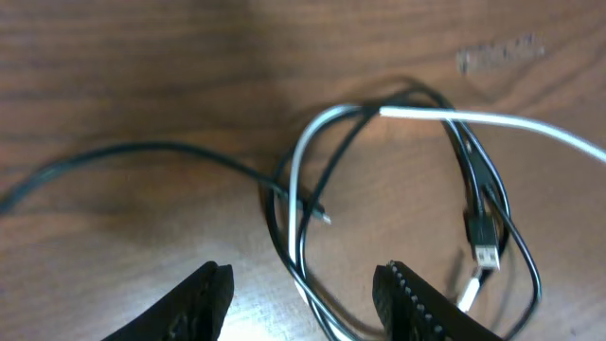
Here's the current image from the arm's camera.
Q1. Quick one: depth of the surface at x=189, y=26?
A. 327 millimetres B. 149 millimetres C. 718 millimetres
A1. B.

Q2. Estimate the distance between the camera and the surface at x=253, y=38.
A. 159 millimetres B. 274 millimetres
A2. A.

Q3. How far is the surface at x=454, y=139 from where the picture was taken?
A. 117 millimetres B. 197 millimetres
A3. B.

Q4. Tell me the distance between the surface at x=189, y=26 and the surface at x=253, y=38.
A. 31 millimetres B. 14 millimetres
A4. A.

